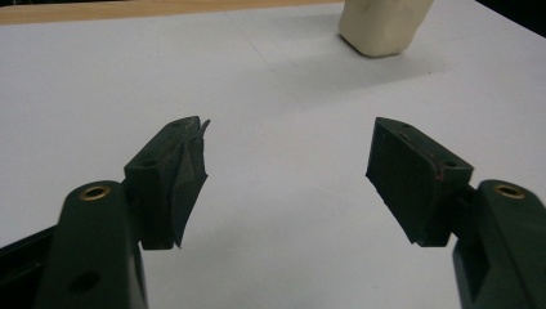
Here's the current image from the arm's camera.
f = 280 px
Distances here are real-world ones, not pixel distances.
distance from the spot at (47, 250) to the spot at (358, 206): 7.6 inches.
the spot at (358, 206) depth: 8.5 inches.
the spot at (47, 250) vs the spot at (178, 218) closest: The spot at (47, 250).
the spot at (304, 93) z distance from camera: 11.7 inches.
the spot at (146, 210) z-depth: 3.1 inches.
